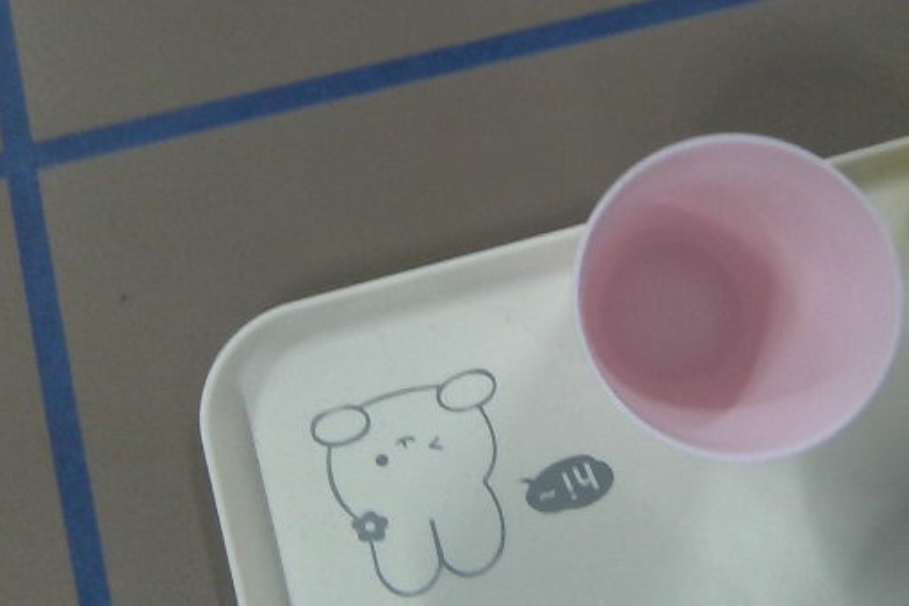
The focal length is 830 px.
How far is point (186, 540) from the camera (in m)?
0.258
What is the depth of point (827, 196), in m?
0.199
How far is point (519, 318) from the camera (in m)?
0.270
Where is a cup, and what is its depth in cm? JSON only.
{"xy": [740, 289], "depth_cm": 26.8}
